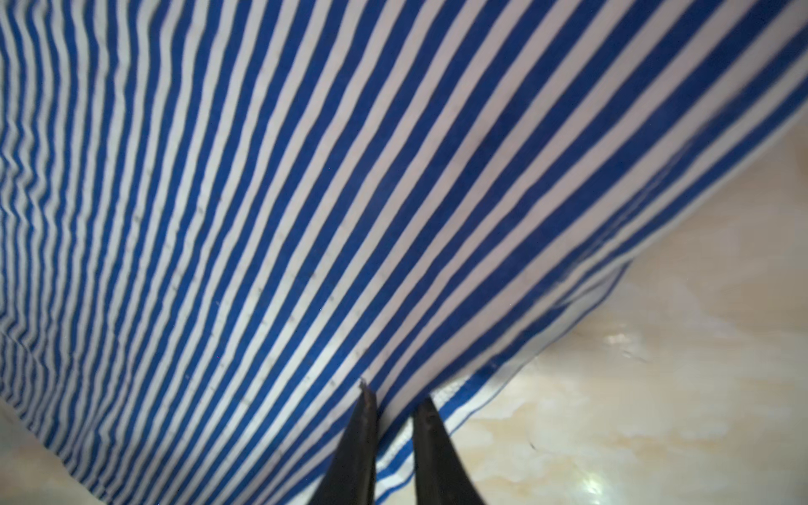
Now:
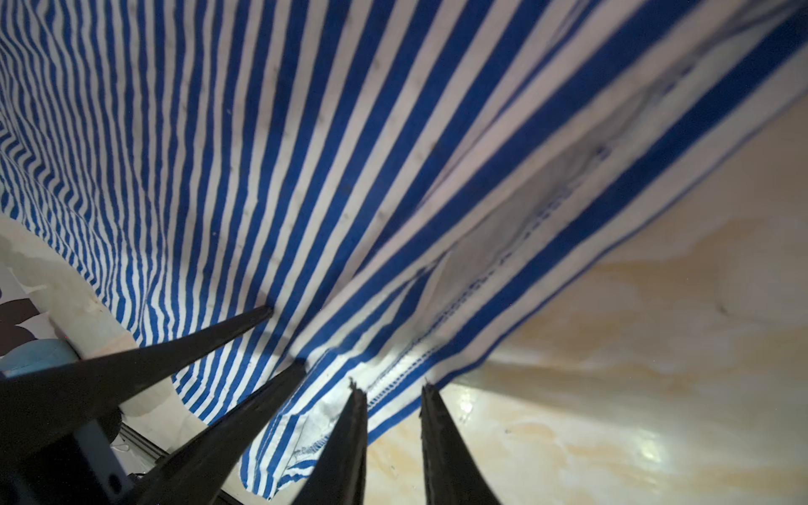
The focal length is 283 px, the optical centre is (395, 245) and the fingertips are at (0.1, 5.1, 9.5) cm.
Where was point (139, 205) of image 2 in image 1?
[105, 344]
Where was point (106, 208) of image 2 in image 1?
[61, 341]
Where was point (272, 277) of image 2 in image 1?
[242, 413]
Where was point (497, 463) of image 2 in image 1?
out of view
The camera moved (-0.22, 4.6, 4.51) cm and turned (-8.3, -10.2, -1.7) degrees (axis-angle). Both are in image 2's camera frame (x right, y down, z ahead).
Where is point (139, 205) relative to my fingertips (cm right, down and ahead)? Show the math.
In image 1: (105, 344)
Lens distortion: small, but non-square pixels can throw off triangulation
Depth ≈ 15.2 cm
Right of the camera ≈ -13.7 cm
Down from the camera ≈ -2.0 cm
Offset = (right, down, depth) - fingertips = (-13.7, -2.0, 15.2) - (0.1, 5.1, 9.5) = (-13.8, -7.1, 5.7) cm
Between the fingers? no
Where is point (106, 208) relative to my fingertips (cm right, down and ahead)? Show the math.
In image 1: (61, 341)
Lens distortion: small, but non-square pixels can throw off triangulation
Depth ≈ 17.4 cm
Right of the camera ≈ -17.8 cm
Down from the camera ≈ -2.1 cm
Offset = (right, down, depth) - fingertips = (-17.8, -2.1, 17.4) - (0.1, 5.1, 9.5) = (-17.9, -7.2, 7.9) cm
Between the fingers? no
